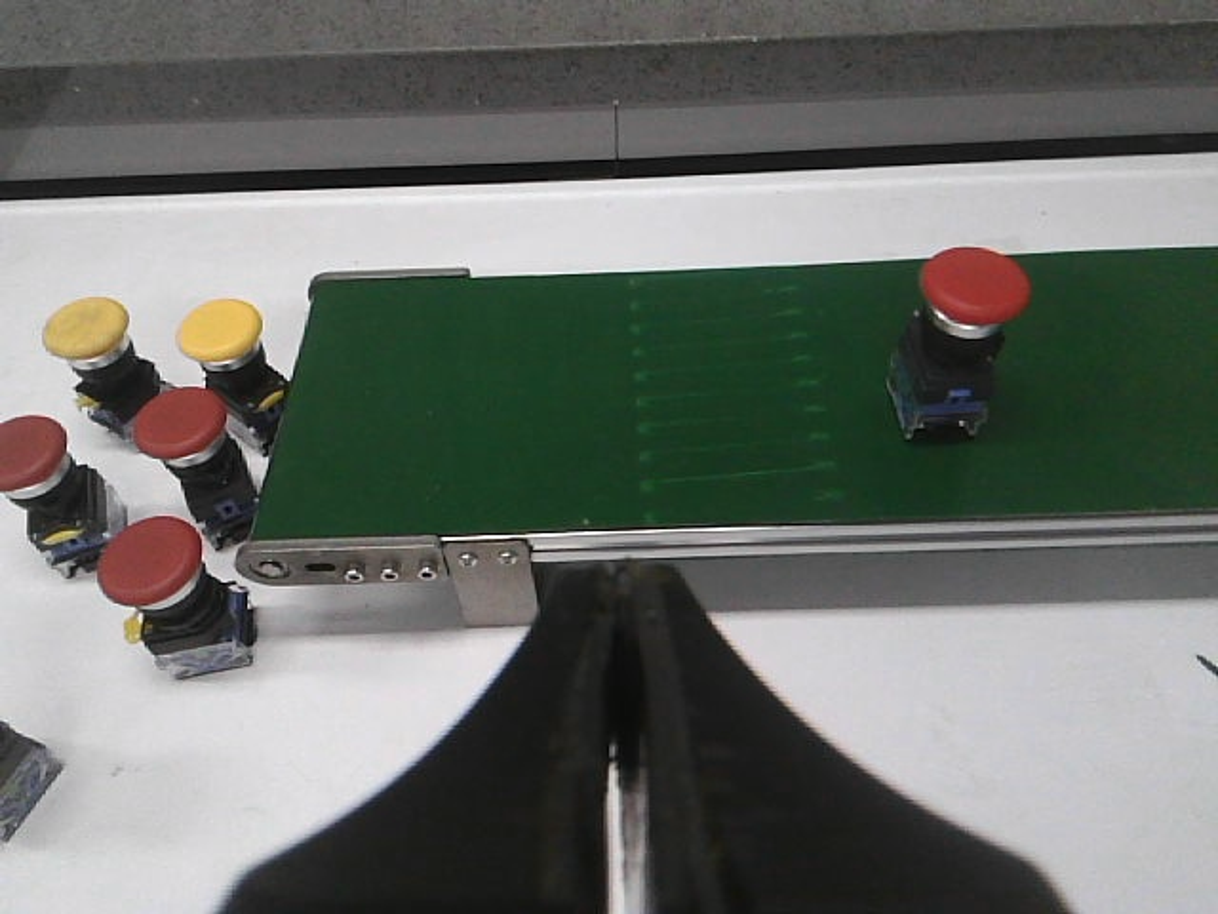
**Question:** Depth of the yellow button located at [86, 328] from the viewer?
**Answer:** Its depth is about 43.5 centimeters.

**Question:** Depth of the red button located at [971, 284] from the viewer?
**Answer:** Its depth is about 34.5 centimeters.

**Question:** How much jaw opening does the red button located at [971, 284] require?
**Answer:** 3.8 centimeters or so.

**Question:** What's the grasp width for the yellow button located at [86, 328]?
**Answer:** My estimate is 3.6 centimeters.

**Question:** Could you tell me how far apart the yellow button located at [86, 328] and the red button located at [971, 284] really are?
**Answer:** It comes to 38.6 centimeters.

